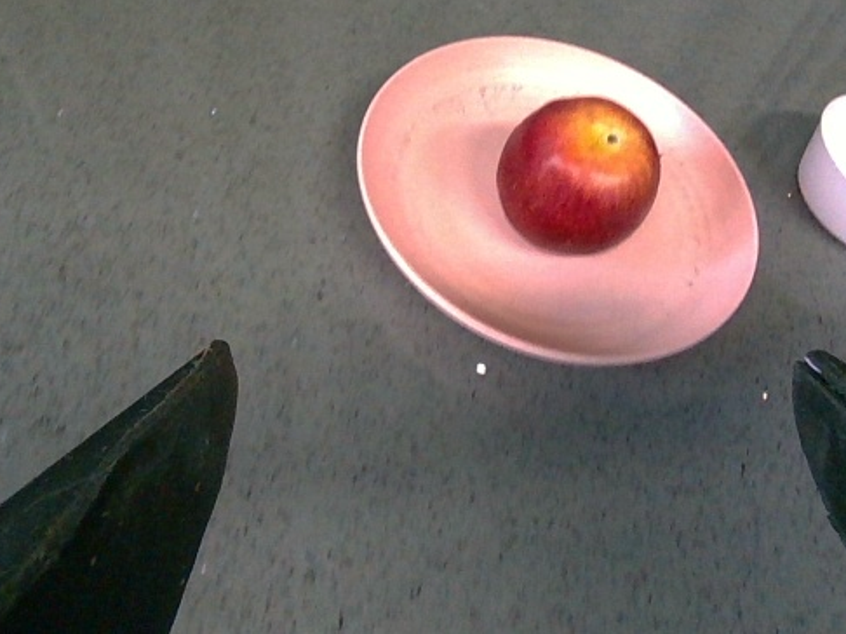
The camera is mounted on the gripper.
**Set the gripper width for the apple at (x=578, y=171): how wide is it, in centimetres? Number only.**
7.9

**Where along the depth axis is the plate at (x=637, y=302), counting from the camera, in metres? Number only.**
0.358

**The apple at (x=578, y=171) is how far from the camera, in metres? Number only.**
0.323

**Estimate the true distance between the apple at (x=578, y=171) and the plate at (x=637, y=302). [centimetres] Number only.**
8.2

